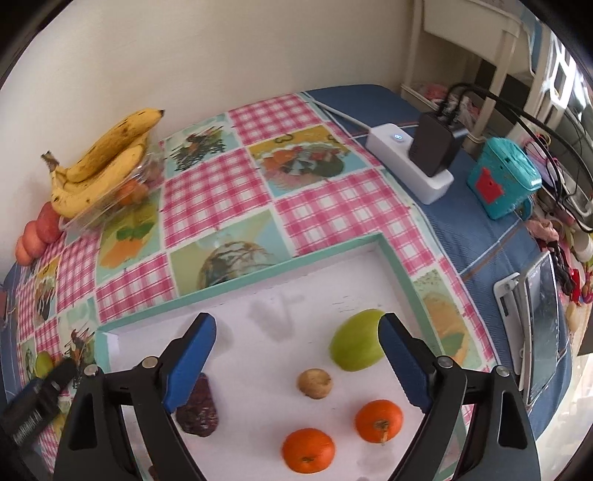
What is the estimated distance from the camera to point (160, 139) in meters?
0.319

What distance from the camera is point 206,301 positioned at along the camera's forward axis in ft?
0.590

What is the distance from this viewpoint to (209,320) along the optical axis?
4.08 inches

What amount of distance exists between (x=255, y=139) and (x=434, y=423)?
0.337 meters

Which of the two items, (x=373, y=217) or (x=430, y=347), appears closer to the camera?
(x=430, y=347)

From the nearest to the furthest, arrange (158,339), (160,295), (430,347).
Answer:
(430,347), (158,339), (160,295)

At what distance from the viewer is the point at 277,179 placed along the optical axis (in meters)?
0.238

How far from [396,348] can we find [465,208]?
0.761 feet

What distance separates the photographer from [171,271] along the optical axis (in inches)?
7.98

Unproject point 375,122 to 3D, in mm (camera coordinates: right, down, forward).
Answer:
(124, -204, 293)

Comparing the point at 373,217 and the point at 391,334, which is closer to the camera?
the point at 391,334

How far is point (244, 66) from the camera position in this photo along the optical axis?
0.897ft

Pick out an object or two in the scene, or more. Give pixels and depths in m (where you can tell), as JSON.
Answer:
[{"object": "teal box", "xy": [502, 178]}, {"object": "green fruit", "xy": [358, 340], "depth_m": 0.139}, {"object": "dark wrinkled fruit", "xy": [198, 405], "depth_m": 0.129}, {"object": "power strip", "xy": [408, 167], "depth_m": 0.218}, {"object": "tablet", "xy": [541, 326]}, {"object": "white tray", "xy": [259, 276], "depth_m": 0.175}]

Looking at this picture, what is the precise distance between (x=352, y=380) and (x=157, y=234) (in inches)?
9.63

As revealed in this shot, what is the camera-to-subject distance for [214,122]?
31.4cm

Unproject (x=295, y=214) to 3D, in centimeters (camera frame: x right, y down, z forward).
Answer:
(0.1, -3.8, 21.8)

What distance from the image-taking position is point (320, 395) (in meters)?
0.138

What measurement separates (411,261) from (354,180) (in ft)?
0.338
